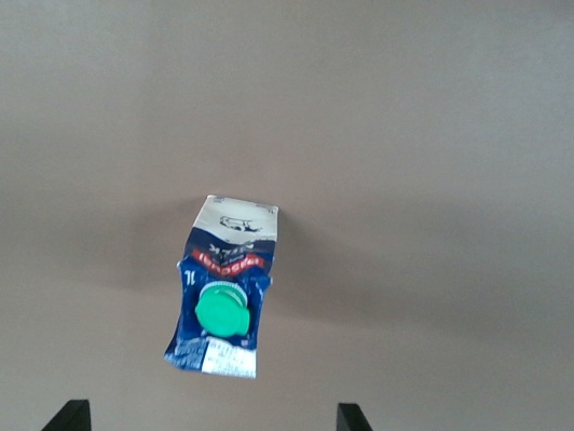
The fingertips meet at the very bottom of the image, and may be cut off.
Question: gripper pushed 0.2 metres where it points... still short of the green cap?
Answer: No

